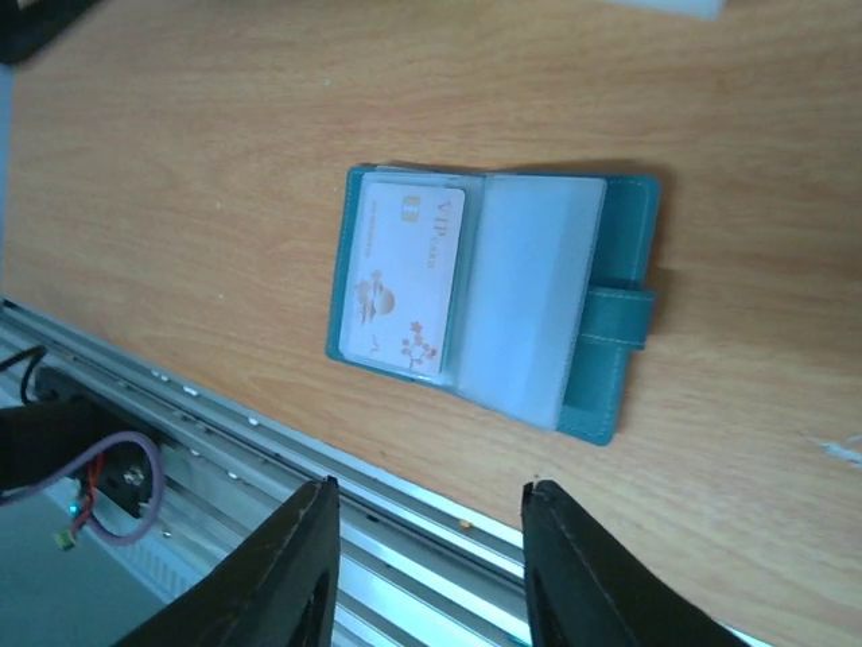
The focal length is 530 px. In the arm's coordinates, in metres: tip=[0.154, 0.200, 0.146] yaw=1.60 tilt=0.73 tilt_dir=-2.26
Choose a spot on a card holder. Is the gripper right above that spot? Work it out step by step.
Card holder: pixel (548, 309)
Going straight down, the gripper lands at: (618, 409)
Error right in the image ≈ -0.023 m
Error up in the image ≈ 0.039 m
Image right, in the arm's axes = (cos(yaw), sin(yaw)) = (cos(1.60), sin(1.60)) = (-0.029, 1.000)
Image up, in the arm's axes = (-sin(yaw), cos(yaw)) = (-1.000, -0.029)
Move = error right · image right + error up · image up = -0.023 · (-0.029, 1.000) + 0.039 · (-1.000, -0.029) = (-0.038, -0.024) m
New position = tip + move = (0.154, 0.200) + (-0.038, -0.024) = (0.116, 0.176) m
Length of the move = √((-0.038)² + (-0.024)²) = 0.045 m
Lined up (within 0.02 m)? 0.045 ≥ 0.02, so no
